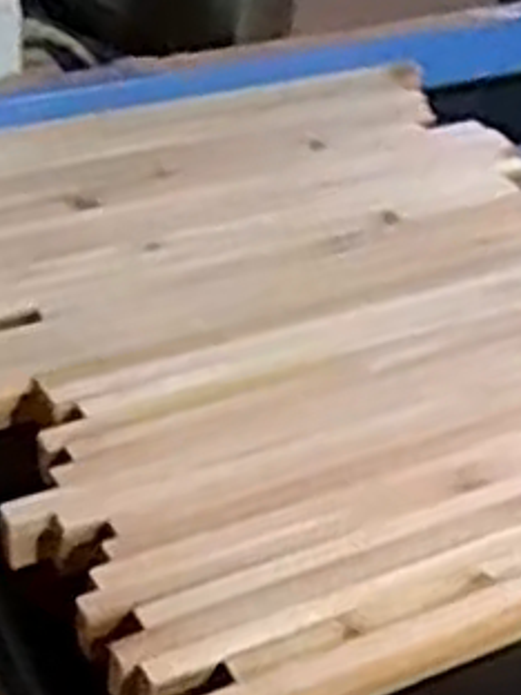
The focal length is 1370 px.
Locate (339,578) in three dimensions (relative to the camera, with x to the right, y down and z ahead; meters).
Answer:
(0.044, 0.128, 0.751)

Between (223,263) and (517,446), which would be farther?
(223,263)

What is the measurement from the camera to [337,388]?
34.95 inches

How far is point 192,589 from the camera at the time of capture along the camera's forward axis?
734mm

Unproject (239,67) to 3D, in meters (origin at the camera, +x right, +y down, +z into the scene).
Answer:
(-0.018, -0.244, 1.206)

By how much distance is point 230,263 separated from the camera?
0.992m

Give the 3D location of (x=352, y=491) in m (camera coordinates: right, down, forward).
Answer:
(0.055, 0.086, 0.811)

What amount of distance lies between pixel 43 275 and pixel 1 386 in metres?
0.115

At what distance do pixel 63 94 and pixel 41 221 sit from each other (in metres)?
0.167

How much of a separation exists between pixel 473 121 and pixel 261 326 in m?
0.349

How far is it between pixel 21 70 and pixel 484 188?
0.389 meters

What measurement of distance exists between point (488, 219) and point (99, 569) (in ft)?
1.546

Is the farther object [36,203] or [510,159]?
[510,159]

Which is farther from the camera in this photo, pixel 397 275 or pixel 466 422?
pixel 397 275

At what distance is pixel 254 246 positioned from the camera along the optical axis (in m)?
1.008

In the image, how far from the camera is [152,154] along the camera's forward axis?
1081 millimetres

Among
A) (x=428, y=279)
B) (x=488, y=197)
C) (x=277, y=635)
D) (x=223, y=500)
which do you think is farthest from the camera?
(x=488, y=197)

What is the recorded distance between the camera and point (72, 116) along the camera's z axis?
3.675 feet

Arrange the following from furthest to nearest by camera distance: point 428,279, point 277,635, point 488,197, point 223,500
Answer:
point 488,197
point 428,279
point 223,500
point 277,635

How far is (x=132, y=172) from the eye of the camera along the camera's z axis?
3.497 ft

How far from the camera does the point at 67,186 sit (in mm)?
1052

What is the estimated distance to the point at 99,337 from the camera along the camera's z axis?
0.911 metres

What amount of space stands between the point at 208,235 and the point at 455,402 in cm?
24.6
